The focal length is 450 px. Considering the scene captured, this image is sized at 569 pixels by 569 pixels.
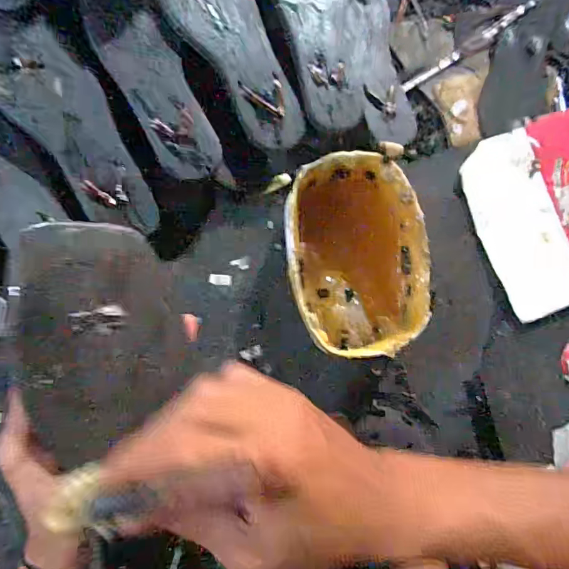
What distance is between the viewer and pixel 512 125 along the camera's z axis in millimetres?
546

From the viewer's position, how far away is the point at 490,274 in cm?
52.6

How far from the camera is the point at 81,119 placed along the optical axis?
0.454 metres

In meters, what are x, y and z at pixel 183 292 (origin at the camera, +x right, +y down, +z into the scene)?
(-0.109, 0.009, 0.491)

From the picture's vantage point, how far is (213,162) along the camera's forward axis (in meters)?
0.483

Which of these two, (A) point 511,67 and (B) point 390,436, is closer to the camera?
(B) point 390,436

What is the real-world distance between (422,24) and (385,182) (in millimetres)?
258

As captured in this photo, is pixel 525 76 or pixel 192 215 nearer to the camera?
pixel 192 215

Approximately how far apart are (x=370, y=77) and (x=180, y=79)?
207mm

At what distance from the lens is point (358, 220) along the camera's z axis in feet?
1.477

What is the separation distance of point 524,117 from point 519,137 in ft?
0.078

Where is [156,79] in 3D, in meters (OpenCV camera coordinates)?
(-0.127, -0.204, 0.456)

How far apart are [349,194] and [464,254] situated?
181mm

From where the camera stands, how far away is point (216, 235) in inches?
19.72

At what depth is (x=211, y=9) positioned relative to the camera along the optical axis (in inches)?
18.10

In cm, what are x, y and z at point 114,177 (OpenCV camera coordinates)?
(-16.9, -10.6, 45.4)

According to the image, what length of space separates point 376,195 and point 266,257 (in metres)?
0.144

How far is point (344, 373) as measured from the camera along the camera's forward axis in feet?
1.610

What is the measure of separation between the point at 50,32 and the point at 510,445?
652mm

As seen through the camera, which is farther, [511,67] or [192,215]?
[511,67]

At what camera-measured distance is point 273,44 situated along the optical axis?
47.3 centimetres
